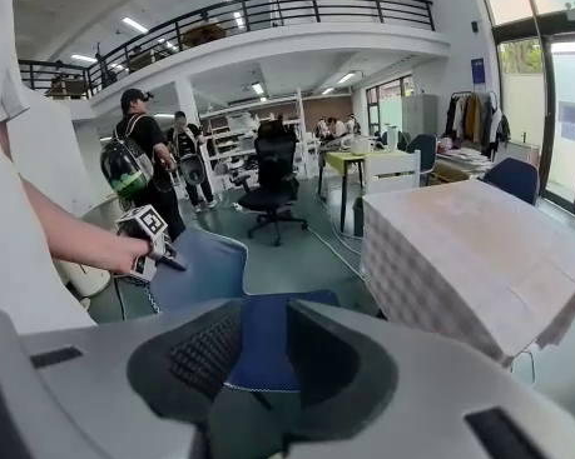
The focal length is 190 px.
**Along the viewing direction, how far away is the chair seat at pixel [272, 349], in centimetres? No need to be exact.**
60 centimetres

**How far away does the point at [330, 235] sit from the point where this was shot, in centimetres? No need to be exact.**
189 centimetres

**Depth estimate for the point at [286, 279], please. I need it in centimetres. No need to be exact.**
146 centimetres

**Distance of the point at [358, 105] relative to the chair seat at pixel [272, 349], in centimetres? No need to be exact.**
621 centimetres

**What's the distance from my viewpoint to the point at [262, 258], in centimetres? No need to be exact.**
172 centimetres

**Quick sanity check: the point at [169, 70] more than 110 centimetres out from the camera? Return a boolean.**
true

